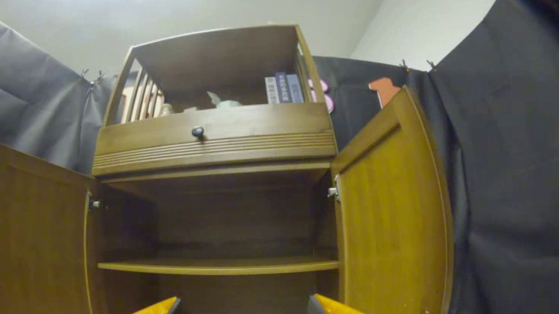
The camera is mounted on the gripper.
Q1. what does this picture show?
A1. it shows a wooden cabinet with its doors open, seen from low down, with dark sheeting hung around it.

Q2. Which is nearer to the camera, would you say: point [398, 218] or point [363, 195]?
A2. point [398, 218]

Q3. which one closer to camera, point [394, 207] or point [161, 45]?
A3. point [394, 207]

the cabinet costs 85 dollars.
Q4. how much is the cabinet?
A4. the cabinet costs 85 dollars.

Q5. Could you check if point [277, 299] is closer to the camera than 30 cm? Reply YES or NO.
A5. NO

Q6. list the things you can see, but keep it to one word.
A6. cabinet

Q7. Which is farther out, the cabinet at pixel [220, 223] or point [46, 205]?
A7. cabinet at pixel [220, 223]

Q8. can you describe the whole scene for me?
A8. a wooden cabinet stands with both of its doors wide open, showing an empty shelf inside. above that is a closed drawer with a dark knob, and the open top section holds some books and a few small items. dark sheets hang around it, and there's a pale wall or ceiling overhead.

